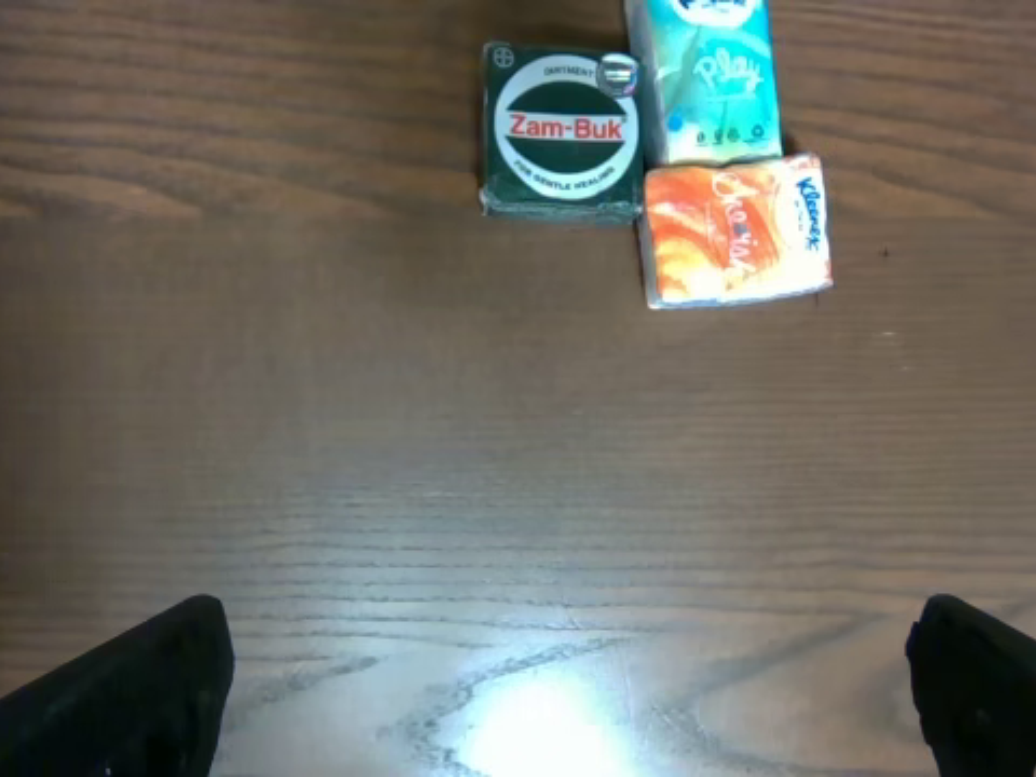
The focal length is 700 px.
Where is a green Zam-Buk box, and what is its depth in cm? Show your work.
Position in the image: (564, 141)
Endpoints: (561, 218), (564, 50)
Apparent span = √((564 − 561)² + (218 − 50)²) = 168 px
Physical span ≈ 6.5 cm
Distance from the camera = focal length × physical span / apparent span = 700 × 6.5 / 168 = 27.1 cm
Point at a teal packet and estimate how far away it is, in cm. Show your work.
Position in the image: (698, 39)
Endpoints: (643, 85), (774, 71)
Apparent span = √((774 − 643)² + (85 − 71)²) = 132 px
Physical span ≈ 5.1 cm
Distance from the camera = focal length × physical span / apparent span = 700 × 5.1 / 132 = 27.0 cm
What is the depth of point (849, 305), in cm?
31.1
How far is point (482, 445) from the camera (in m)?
0.293
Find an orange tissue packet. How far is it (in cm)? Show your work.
Position in the image: (737, 219)
Endpoints: (641, 242), (828, 223)
Apparent span = √((828 − 641)² + (242 − 223)²) = 188 px
Physical span ≈ 7.4 cm
Distance from the camera = focal length × physical span / apparent span = 700 × 7.4 / 188 = 27.6 cm
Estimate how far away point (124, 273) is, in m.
0.275
